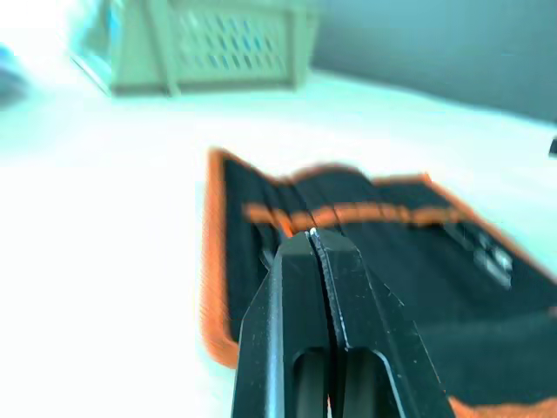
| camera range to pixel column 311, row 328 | 2 inches |
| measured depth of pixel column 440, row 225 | 9 inches |
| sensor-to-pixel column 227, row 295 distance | 6 inches |
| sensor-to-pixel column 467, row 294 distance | 7 inches |
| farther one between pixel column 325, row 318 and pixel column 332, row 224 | pixel column 332, row 224 |
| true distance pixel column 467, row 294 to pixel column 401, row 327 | 5 inches |
